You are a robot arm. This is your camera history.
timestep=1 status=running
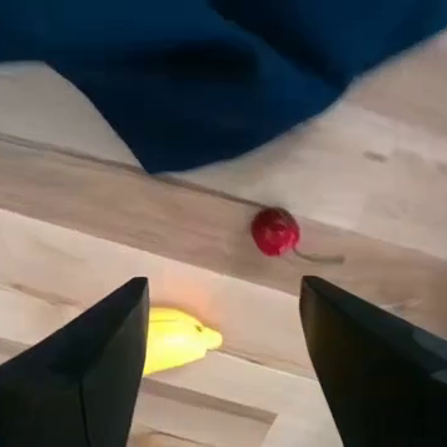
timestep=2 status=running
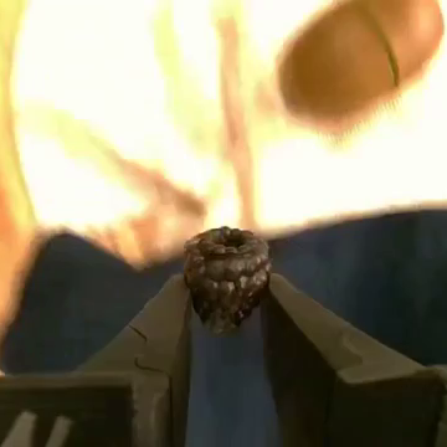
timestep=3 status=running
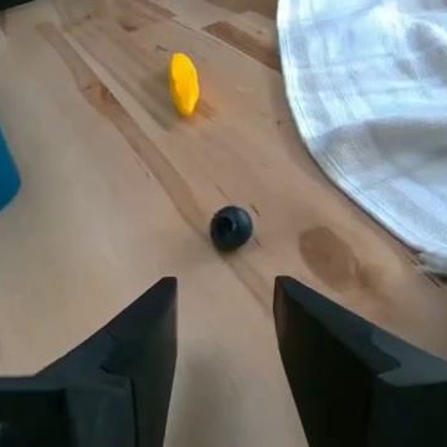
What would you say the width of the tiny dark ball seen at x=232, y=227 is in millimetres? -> ~15 mm
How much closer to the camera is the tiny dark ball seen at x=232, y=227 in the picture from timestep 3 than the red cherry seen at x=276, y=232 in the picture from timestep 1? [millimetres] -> 45 mm
